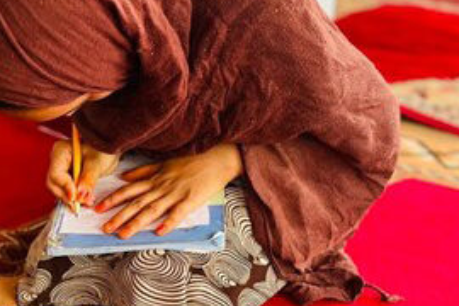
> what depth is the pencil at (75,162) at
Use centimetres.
145cm
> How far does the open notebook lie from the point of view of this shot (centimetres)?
135cm
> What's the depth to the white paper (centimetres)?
140cm
